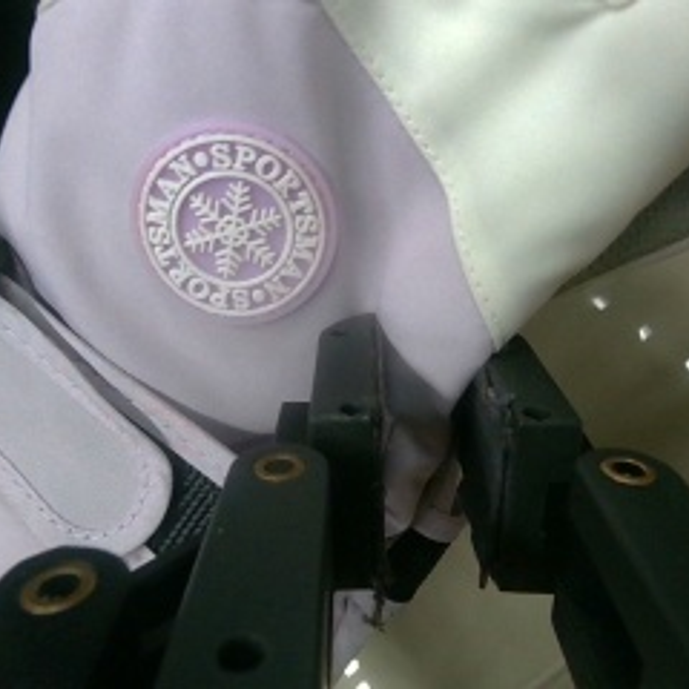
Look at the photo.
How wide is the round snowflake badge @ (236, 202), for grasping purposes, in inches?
1.1 in
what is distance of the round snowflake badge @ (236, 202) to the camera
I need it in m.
0.090 m
